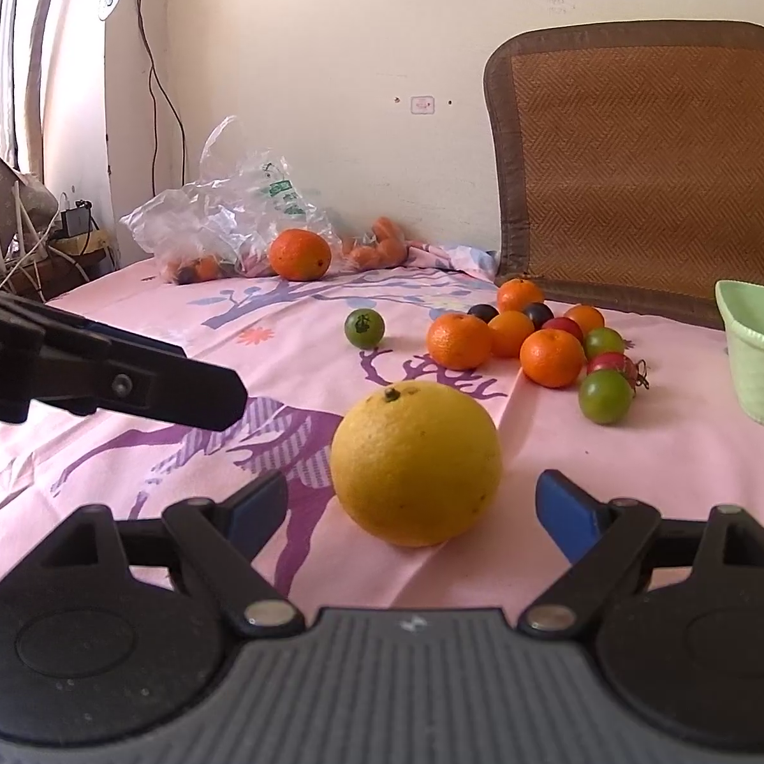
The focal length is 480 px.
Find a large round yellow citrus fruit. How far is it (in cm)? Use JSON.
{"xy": [414, 462], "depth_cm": 14.6}
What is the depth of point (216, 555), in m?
0.069
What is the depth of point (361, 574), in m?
0.154
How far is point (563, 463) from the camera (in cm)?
20.3
